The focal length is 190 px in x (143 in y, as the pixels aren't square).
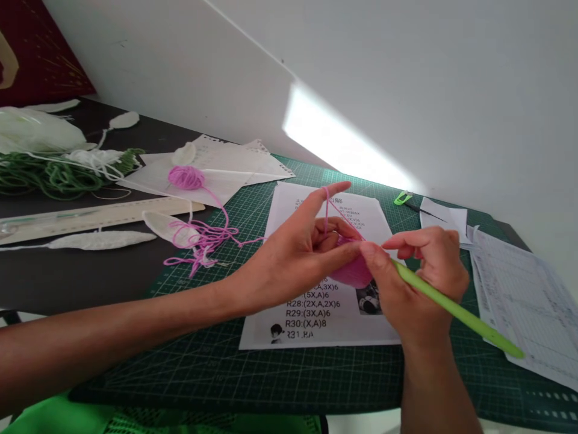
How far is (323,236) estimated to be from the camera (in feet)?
0.55

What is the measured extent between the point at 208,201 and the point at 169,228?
6.6 centimetres

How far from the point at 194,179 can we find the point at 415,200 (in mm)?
436

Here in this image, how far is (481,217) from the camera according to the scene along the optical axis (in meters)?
0.41

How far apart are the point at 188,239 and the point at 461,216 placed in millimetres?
498

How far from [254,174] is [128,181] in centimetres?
16.6

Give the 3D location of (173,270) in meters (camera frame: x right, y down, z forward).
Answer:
(-0.115, 0.072, 0.212)

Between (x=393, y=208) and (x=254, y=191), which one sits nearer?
(x=254, y=191)

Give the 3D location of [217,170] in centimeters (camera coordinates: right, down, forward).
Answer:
(-11.6, -10.2, 33.3)

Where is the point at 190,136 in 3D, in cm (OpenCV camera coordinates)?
(-18.0, -19.9, 37.6)

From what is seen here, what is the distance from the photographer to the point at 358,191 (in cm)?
38.4

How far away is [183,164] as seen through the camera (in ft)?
1.07

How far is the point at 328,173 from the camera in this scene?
15.85 inches

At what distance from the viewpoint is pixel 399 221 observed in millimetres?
339

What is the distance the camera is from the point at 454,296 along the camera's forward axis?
0.11 meters

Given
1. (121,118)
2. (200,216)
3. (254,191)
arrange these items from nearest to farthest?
(200,216), (254,191), (121,118)

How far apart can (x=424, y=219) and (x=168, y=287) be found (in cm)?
41.9

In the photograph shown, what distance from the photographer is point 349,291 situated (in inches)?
8.68

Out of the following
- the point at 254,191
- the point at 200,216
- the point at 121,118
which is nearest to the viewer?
the point at 200,216

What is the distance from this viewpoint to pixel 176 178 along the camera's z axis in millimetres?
267

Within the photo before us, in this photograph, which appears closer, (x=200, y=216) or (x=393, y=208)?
(x=200, y=216)

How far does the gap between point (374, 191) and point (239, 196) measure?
27.6cm
